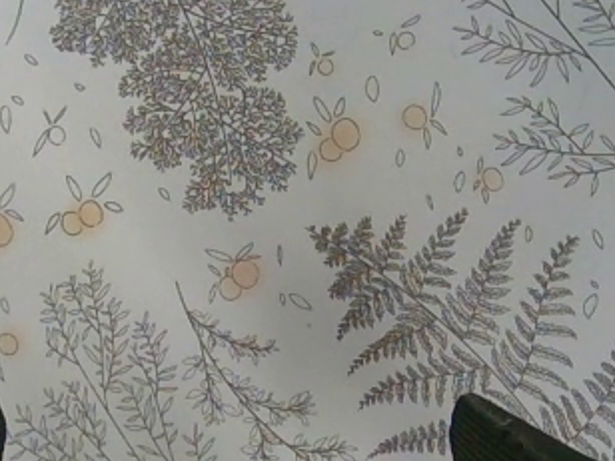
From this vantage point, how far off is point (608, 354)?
272 millimeters
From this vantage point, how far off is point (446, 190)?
278 millimeters
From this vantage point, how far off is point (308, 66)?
282 millimeters
